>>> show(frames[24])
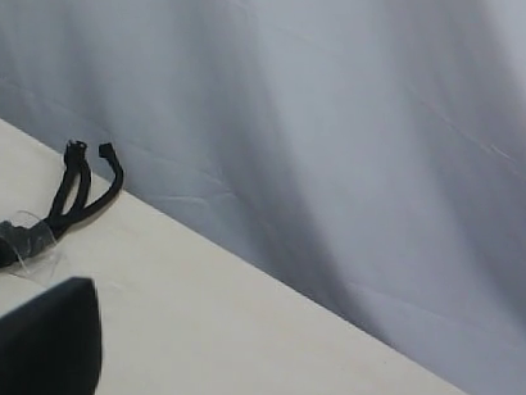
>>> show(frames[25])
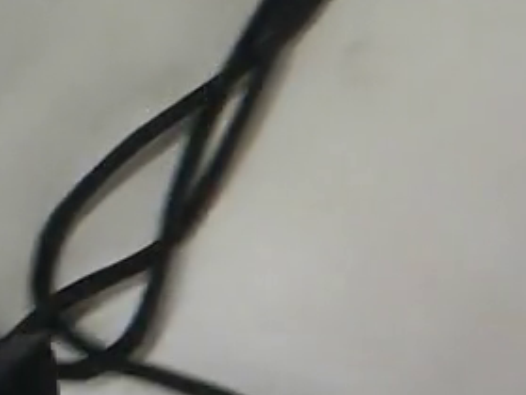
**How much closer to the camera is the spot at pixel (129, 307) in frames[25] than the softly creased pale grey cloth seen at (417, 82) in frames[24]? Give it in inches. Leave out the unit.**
15.4

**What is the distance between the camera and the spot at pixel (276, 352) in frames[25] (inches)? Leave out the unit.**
12.0

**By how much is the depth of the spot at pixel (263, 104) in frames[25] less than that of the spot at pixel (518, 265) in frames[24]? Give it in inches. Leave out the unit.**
16.3

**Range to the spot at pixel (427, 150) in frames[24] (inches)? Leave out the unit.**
29.0

